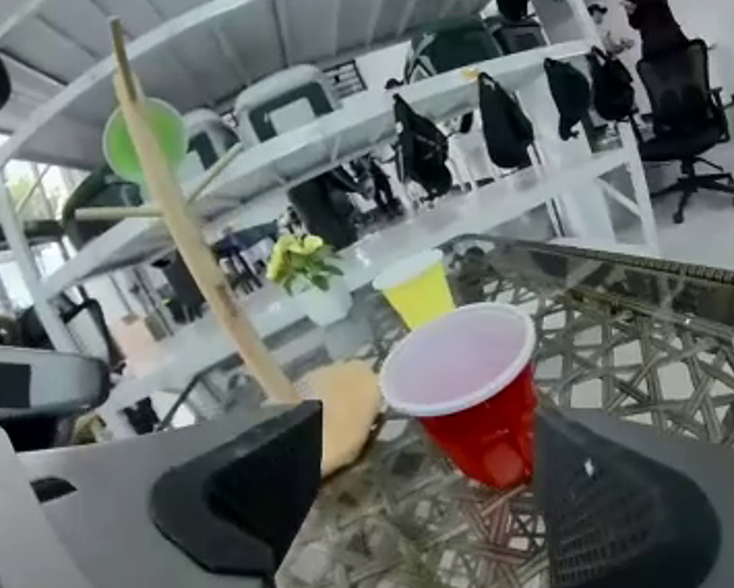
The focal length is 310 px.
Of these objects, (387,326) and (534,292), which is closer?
(534,292)

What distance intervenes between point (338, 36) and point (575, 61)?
0.892 metres

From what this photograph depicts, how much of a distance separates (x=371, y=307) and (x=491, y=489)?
1.292 feet

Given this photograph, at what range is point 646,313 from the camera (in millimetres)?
184

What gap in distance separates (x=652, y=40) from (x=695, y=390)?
2475 millimetres

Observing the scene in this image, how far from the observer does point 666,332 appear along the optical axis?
0.159 metres

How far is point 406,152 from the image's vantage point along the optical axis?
686 mm

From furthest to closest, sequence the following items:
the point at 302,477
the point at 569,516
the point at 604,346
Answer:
the point at 604,346 > the point at 302,477 > the point at 569,516

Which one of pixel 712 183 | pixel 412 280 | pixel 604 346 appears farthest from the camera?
pixel 712 183

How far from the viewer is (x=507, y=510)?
0.137 meters

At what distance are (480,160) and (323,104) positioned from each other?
322.7cm

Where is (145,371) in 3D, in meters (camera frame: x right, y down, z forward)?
(-0.680, 0.246, 0.889)

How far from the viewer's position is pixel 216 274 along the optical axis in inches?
9.40

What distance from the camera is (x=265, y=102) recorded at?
0.798 m

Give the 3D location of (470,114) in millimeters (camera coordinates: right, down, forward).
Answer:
(489, -881, 1324)

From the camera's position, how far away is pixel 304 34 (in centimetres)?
89.0

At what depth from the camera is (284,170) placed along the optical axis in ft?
3.280

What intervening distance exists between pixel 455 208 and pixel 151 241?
1.087 metres

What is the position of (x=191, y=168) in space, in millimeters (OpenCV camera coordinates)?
(-523, -347, 832)

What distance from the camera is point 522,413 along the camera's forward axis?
0.381 feet

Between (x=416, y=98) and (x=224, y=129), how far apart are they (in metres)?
0.576

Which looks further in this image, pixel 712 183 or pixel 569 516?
pixel 712 183

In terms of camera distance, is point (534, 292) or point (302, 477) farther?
point (534, 292)
